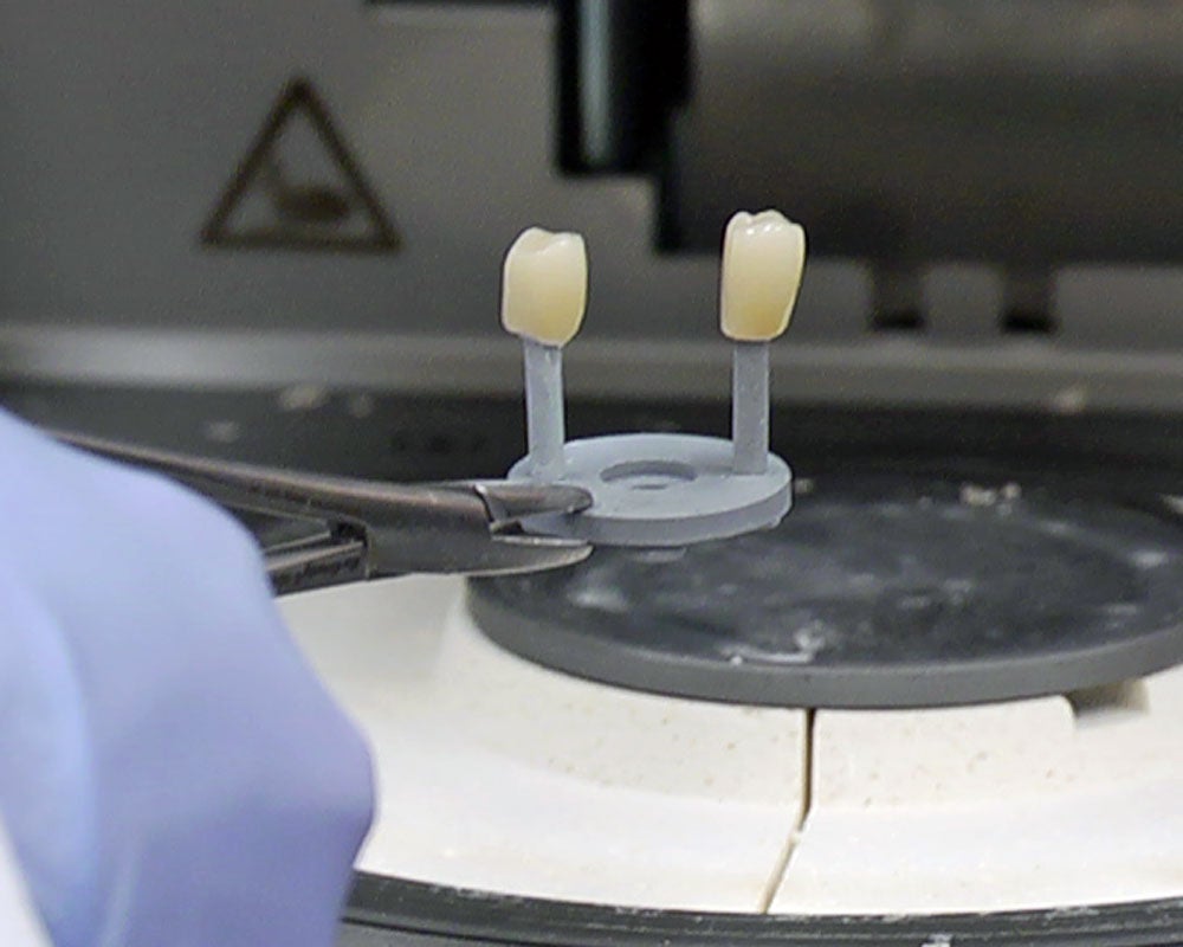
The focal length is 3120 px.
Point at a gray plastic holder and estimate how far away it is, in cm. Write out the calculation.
Position in the image: (663, 491)
Endpoints: (509, 475), (790, 491)
Apparent size = sqrt((790 - 509)^2 + (491 - 475)^2) = 281 px
Physical size ≈ 2.0 cm
Distance = focal length * physical size / apparent size = 3120 * 2.0 / 281 = 22.2 cm
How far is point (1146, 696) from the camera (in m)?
0.248
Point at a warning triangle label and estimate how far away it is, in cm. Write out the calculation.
Position in the image: (301, 187)
Endpoints: (249, 152), (393, 251)
Apparent size = sqrt((393 - 249)^2 + (251 - 152)^2) = 175 px
Physical size ≈ 2.0 cm
Distance = focal length * physical size / apparent size = 3120 * 2.0 / 175 = 35.7 cm
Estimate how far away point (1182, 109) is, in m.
0.332
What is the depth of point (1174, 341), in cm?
35.0
